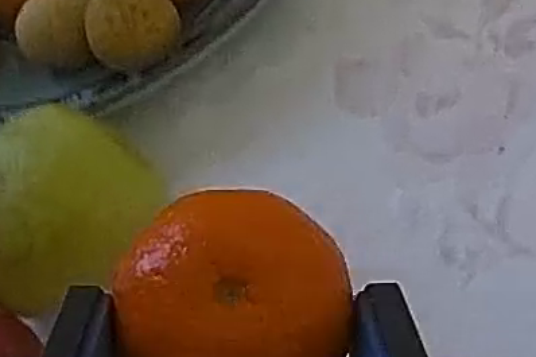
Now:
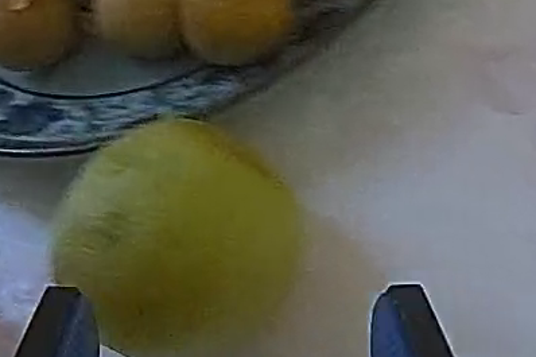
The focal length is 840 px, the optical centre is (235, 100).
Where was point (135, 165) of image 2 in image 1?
[17, 134]
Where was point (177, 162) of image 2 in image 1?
[52, 132]
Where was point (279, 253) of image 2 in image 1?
[134, 217]
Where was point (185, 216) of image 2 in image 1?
[50, 177]
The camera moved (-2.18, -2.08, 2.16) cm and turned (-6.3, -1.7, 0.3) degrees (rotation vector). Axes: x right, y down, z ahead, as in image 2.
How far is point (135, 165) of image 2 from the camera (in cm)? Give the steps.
Match in image 1: (17, 134)
Lens distortion: too large to triangulate
Depth by eye ~ 14.0 cm
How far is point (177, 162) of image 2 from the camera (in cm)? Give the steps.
Match in image 1: (52, 132)
Lens distortion: small
Without the rotation = (52, 132) rotated by (6.3, 1.7, -0.3) degrees = (78, 40)
Shift in y = 40 - 162 = -122 px
Pixels from centre = 40 - 100 = -60 px
Depth = (focal length * move down - pixels from centre * move ahead) / shift = (840 * (-2.08) - (-60) * 2.16) / (-122) = (-1747.2 - (-129.6)) / (-122) = -1617.6 / (-122) = 13.3 cm
